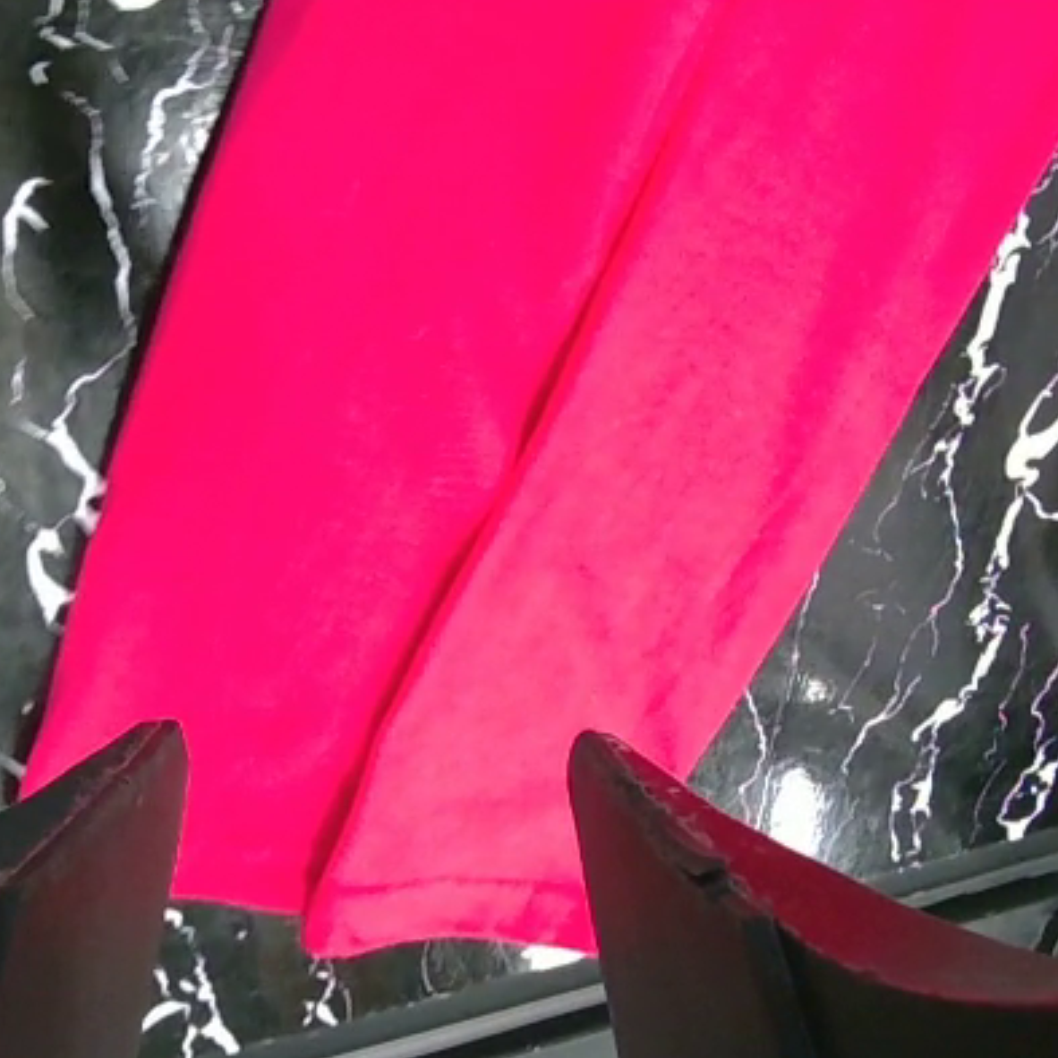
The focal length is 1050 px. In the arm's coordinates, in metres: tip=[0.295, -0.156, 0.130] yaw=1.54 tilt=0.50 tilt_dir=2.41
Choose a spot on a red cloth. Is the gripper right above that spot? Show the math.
Red cloth: pixel (581, 267)
Going straight down, the gripper lands at: (220, 480)
Offset right in the picture ~ 0.088 m
Offset up in the picture ~ 0.045 m
Picture right, in the arm's axes = (cos(yaw), sin(yaw)) = (cos(1.54), sin(1.54)) = (0.031, 1.000)
Picture up, in the arm's axes = (-sin(yaw), cos(yaw)) = (-1.000, 0.031)
Move = offset right * picture right + offset up * picture up = 0.088 * (0.031, 1.000) + 0.045 * (-1.000, 0.031) = (-0.042, 0.089) m
Goal = tip + move = (0.295, -0.156) + (-0.042, 0.089) = (0.253, -0.067) m
Length of the move = sqrt((-0.042)**2 + 0.089**2) = 0.098 m
Lined up (within 0.02 m)? 0.098 >= 0.02, so no
